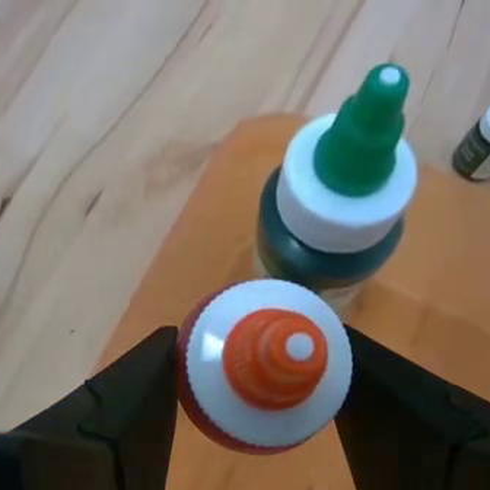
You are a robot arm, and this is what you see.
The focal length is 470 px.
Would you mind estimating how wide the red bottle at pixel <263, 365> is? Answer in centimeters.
3
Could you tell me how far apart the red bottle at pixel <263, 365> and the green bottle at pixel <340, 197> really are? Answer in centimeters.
4
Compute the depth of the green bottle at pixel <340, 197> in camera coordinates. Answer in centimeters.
9
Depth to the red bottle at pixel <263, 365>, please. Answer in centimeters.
8
